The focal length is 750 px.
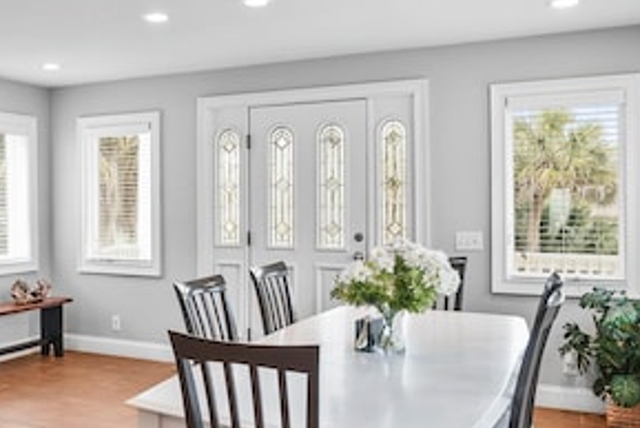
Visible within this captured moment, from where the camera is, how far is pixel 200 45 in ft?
16.3

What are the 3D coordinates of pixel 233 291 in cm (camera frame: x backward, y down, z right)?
(-593, 61, -70)

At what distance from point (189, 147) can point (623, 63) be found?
10.1ft

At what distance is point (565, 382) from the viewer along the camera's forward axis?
16.9ft

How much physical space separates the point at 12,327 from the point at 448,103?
3836mm

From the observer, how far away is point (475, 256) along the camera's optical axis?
525cm

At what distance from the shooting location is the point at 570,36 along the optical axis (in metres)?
5.05

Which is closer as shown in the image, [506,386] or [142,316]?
[506,386]

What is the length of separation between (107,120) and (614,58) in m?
3.82

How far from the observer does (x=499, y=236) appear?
17.0 ft

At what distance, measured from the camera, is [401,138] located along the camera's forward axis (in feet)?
17.8

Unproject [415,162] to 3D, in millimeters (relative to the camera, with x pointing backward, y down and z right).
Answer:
(-5365, -355, 626)

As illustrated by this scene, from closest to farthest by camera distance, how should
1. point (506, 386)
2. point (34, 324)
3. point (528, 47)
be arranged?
point (506, 386)
point (528, 47)
point (34, 324)

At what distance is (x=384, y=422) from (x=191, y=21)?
2.98 metres

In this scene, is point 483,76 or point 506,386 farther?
point 483,76

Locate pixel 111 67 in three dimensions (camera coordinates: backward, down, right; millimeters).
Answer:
(-5616, -1136, -1616)

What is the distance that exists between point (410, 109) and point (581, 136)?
42.3 inches

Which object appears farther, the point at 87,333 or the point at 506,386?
the point at 87,333

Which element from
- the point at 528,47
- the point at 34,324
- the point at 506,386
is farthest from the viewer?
the point at 34,324

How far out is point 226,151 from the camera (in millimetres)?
5912

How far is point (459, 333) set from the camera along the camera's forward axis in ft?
10.9

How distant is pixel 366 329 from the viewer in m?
2.94

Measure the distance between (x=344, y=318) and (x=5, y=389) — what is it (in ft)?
9.10
